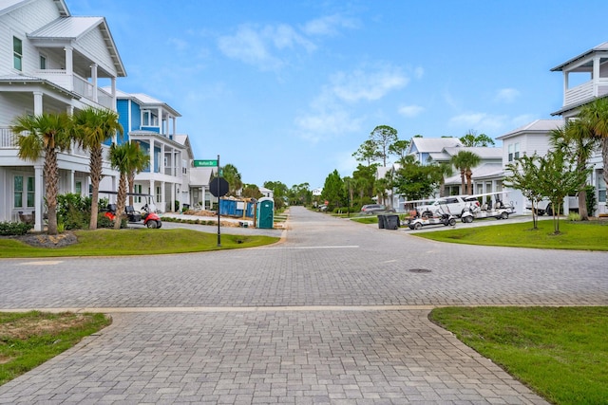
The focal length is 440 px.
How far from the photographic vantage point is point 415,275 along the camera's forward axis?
11406mm

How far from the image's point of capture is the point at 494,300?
27.6 ft

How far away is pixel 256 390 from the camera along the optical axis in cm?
436

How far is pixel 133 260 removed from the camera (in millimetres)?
14734

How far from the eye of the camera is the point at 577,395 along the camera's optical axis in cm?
412

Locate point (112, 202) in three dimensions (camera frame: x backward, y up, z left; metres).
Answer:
(-31.23, 0.00, 13.51)

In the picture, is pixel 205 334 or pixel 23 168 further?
pixel 23 168

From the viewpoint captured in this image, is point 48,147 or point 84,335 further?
point 48,147

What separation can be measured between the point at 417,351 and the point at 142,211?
27.9 meters

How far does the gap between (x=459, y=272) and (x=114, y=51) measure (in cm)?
2707

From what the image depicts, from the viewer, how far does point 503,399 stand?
4.17 meters

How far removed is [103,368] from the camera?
16.4ft

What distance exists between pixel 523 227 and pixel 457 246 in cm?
770

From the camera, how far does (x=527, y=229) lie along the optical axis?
24.0 metres

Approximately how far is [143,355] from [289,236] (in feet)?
66.8

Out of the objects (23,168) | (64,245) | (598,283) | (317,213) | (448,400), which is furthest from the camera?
(317,213)

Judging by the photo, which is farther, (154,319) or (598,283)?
(598,283)

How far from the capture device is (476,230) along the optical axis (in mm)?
26984

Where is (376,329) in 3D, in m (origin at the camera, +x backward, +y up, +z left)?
(-6.59, -1.90, -1.08)

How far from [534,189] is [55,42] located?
26.0m

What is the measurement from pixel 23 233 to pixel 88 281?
423 inches

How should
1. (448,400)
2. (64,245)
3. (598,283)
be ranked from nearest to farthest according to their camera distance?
1. (448,400)
2. (598,283)
3. (64,245)

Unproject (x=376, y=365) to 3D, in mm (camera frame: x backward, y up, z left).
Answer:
(-5059, -1868, -831)
